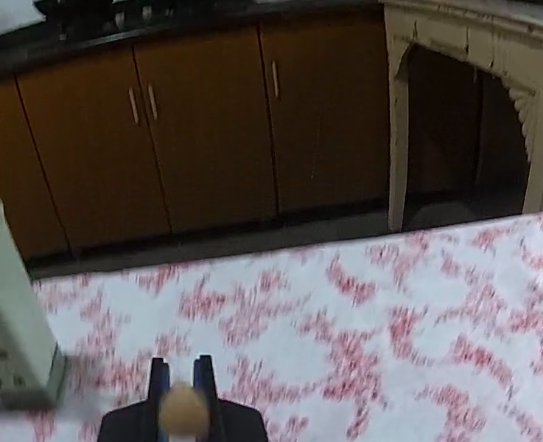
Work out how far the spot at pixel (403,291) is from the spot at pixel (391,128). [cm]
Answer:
117.0 centimetres
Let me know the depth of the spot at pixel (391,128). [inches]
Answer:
57.3 inches
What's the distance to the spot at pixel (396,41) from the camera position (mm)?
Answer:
1270 millimetres
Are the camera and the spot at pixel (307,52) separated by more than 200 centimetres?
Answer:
Nope
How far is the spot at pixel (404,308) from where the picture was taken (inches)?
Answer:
14.3 inches
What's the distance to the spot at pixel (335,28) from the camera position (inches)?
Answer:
52.7 inches
